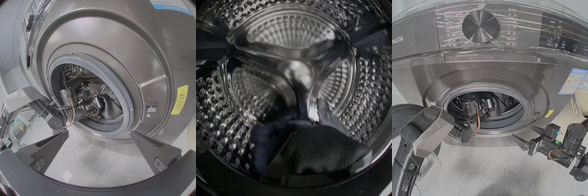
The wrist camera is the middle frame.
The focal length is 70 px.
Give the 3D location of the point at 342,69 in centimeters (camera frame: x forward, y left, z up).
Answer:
(22.1, -19.9, 11.9)

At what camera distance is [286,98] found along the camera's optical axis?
0.646ft

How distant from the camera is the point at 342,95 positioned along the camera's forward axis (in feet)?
0.88

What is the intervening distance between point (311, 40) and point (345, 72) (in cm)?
20.2

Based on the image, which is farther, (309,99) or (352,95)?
(352,95)

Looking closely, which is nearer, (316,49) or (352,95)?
(316,49)

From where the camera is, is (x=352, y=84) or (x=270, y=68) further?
(x=352, y=84)

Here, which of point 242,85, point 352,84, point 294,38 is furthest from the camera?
point 352,84

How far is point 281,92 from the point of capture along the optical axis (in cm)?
19.0

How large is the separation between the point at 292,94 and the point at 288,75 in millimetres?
53

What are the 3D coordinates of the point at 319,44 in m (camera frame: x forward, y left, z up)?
(0.154, -0.074, 0.158)

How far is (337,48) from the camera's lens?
16.7 centimetres

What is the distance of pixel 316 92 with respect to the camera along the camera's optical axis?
0.19 meters

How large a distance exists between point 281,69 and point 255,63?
0.269 ft

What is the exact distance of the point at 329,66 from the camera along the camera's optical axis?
0.571 feet

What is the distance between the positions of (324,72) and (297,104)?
0.403 ft

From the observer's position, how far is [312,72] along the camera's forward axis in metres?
0.16

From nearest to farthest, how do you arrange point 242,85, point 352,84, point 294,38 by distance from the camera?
point 294,38, point 242,85, point 352,84

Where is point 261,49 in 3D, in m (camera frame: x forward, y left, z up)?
(0.149, 0.091, 0.134)

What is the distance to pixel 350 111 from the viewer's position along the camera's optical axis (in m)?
0.23

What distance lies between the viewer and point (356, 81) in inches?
8.48

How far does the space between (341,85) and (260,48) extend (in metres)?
0.34

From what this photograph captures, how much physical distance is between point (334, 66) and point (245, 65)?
0.927 feet
